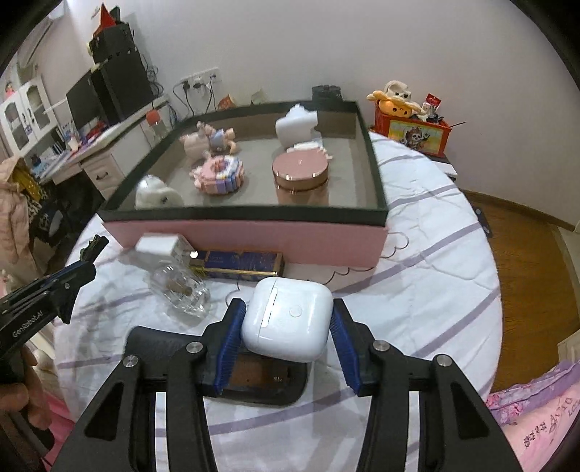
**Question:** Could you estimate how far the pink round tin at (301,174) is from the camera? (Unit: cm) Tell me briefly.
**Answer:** It's roughly 15.8cm from the lens.

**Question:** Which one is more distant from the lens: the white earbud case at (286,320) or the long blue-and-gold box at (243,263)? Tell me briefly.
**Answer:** Looks like the long blue-and-gold box.

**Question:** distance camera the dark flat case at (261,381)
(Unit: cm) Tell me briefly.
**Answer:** 11.8cm or so.

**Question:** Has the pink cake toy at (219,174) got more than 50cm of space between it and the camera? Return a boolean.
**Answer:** false

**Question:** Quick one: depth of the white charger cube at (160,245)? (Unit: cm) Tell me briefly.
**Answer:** I'd estimate 16.4cm.

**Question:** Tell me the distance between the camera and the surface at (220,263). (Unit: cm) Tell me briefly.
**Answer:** I'd say 17.5cm.

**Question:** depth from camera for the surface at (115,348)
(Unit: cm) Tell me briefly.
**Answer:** I'd estimate 14.5cm.

